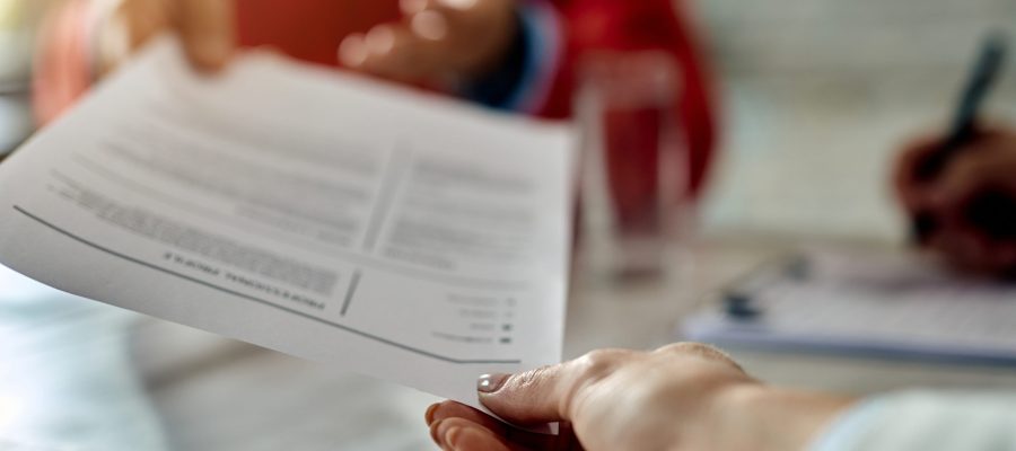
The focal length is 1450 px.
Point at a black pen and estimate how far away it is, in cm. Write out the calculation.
Pixel: (962, 123)
Opposite edges: (914, 236), (1000, 33)
Size in pixels = √((1000 - 914)² + (236 - 33)²) = 220 px
True size ≈ 12.6 cm
Distance from the camera = focal length × true size / size in pixels = 1450 × 12.6 / 220 = 83.0 cm
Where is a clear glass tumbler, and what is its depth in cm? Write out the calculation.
Pixel: (632, 165)
Opposite edges: (630, 54), (635, 277)
Size in pixels = √((635 - 630)² + (277 - 54)²) = 223 px
True size ≈ 13.4 cm
Distance from the camera = focal length × true size / size in pixels = 1450 × 13.4 / 223 = 87.1 cm
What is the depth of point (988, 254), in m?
0.778
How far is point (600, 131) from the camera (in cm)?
86.2
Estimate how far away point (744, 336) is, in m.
0.638
